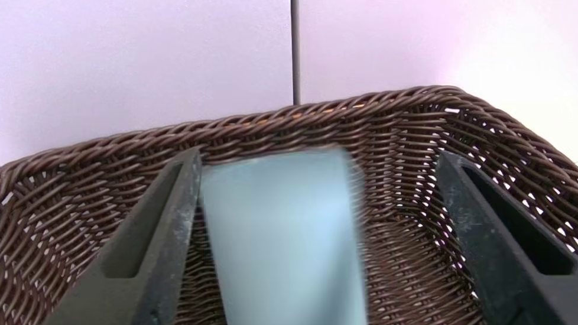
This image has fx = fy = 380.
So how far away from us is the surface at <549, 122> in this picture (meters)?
0.323 m.
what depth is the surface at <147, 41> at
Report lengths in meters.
0.195 m.
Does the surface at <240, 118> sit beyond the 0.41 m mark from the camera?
No.
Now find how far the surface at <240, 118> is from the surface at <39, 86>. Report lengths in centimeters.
10.6 cm.
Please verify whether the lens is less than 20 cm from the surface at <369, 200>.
No.
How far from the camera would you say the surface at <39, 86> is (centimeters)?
19.7 cm.
